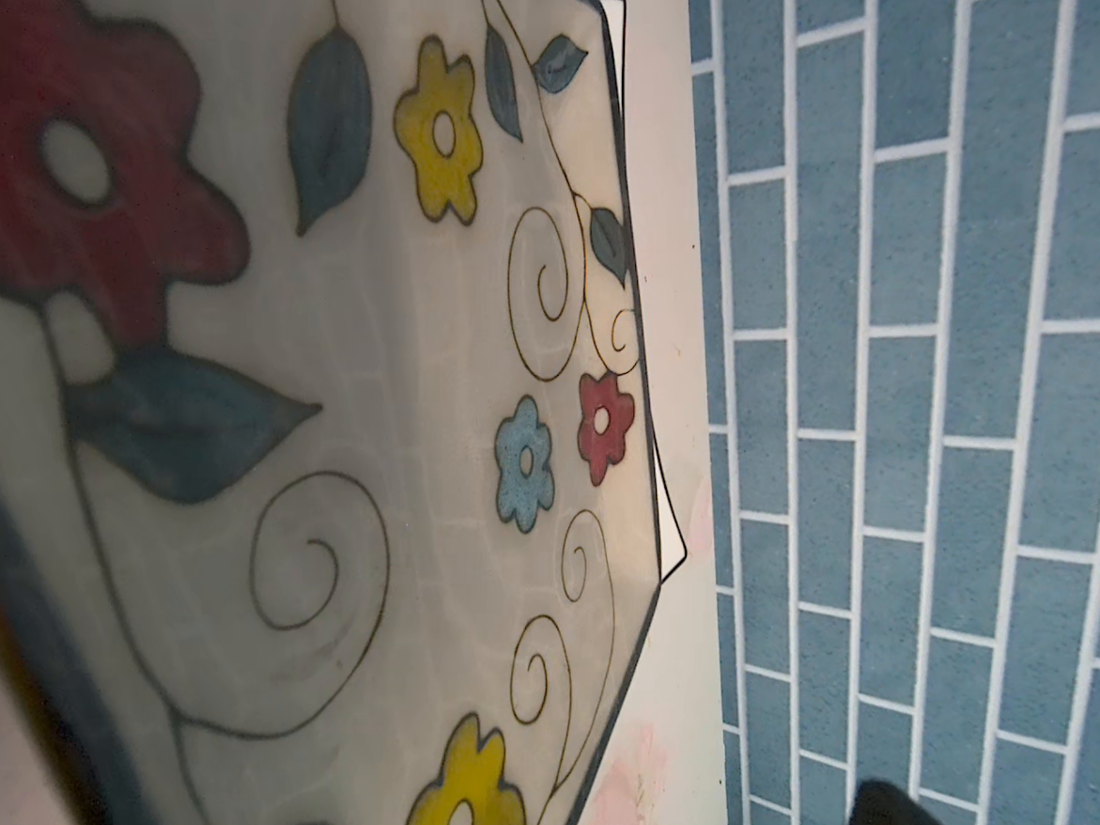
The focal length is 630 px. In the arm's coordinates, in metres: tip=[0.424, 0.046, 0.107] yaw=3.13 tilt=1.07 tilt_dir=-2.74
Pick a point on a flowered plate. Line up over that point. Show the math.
Flowered plate: at (164, 119)
Going straight down, the gripper lands at: (320, 703)
Gap right in the image ≈ -0.025 m
Gap up in the image ≈ 0.093 m
Image right, in the arm's axes = (cos(yaw), sin(yaw)) = (cos(3.13), sin(3.13)) = (-1.000, 0.012)
Image up, in the arm's axes = (-sin(yaw), cos(yaw)) = (-0.012, -1.000)
Move = gap right · image right + gap up · image up = -0.025 · (-1.000, 0.012) + 0.093 · (-0.012, -1.000) = (0.024, -0.093) m
New position = tip + move = (0.424, 0.046) + (0.024, -0.093) = (0.448, -0.047) m
Length of the move = √(0.024² + (-0.093)²) = 0.096 m
Lined up already (within 0.02 m)? 0.096 ≥ 0.02, so no
